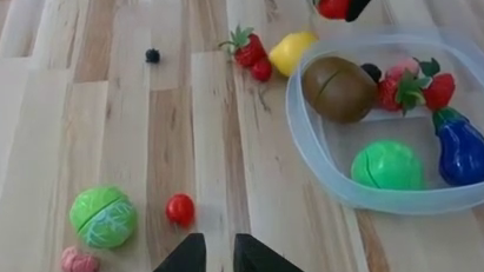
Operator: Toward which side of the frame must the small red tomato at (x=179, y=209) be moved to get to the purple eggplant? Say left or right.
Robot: right
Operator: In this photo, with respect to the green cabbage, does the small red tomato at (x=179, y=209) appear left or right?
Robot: right
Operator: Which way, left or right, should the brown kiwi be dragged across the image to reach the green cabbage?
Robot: left
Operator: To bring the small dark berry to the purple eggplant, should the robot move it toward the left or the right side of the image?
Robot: right
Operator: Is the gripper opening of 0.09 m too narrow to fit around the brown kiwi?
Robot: no
